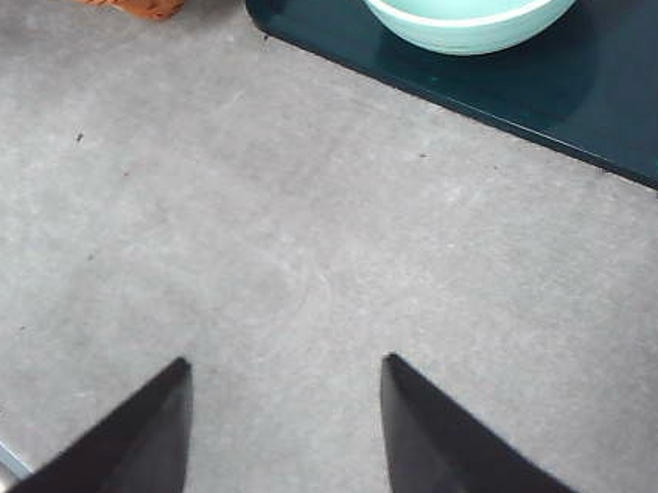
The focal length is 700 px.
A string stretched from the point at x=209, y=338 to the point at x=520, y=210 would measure 155 mm.
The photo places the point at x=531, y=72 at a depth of 341 mm.
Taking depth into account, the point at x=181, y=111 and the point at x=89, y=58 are 79 mm apart.
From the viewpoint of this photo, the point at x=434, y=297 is 317 mm away.
